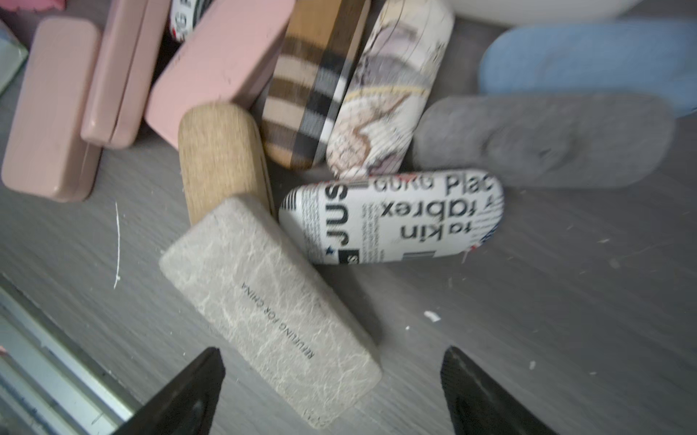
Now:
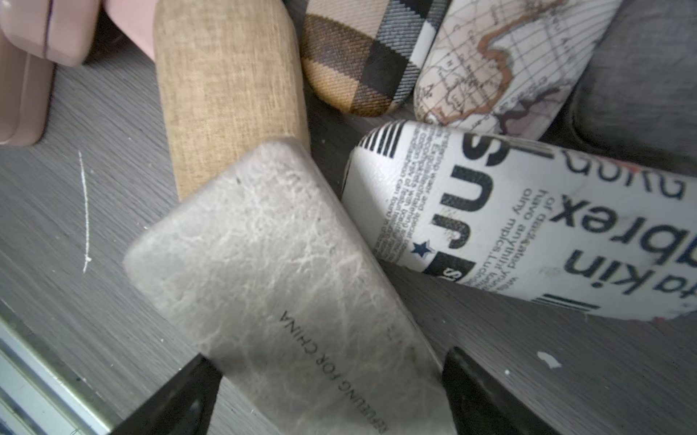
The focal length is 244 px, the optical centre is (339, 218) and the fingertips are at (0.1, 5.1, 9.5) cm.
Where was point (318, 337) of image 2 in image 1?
[263, 296]
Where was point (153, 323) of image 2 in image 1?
[164, 320]
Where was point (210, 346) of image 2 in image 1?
[204, 307]
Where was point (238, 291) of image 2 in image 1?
[218, 273]
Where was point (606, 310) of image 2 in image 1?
[440, 251]
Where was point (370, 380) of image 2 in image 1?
[296, 321]
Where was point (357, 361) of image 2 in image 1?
[287, 309]
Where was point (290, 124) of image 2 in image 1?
[249, 180]
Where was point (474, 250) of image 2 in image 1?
[354, 243]
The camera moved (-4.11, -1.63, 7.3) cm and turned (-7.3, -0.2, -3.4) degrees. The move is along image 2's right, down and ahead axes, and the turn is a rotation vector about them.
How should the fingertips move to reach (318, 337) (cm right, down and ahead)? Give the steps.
Same point in image 1: (263, 296)
Lens distortion: small
Corrected for the turn = (263, 296) rotated by (7.3, 0.2, 3.4) degrees = (263, 258)
Disparity in y = 258 - 337 = -79 px
Pixels from centre = 258 - 218 = 40 px
Depth = (focal length * move down - pixels from centre * move ahead) / disparity = (244 * (-1.63) - 40 * 7.3) / (-79) = (-397.72 - 292) / (-79) = -689.72 / (-79) = 8.7 cm
Right of the camera ≈ -0.7 cm
Down from the camera ≈ 4.0 cm
Offset = (right, down, depth) - fingertips = (-0.7, 4.0, 8.7) - (0.1, 5.1, 9.5) = (-0.8, -1.1, -0.8) cm
Between the fingers? maybe
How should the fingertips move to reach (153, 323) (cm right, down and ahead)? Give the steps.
Same point in image 1: (164, 320)
Lens distortion: small
Corrected for the turn = (164, 320) rotated by (7.3, 0.2, 3.4) degrees = (168, 275)
Disparity in y = 275 - 323 = -48 px
Pixels from centre = 275 - 218 = 57 px
Depth = (focal length * move down - pixels from centre * move ahead) / disparity = (244 * (-1.63) - 57 * 7.3) / (-48) = (-397.72 - 416.1) / (-48) = -813.82 / (-48) = 17.0 cm
Right of the camera ≈ -13.0 cm
Down from the camera ≈ 6.8 cm
Offset = (right, down, depth) - fingertips = (-13.0, 6.8, 17.0) - (0.1, 5.1, 9.5) = (-13.1, 1.7, 7.5) cm
Between the fingers? no
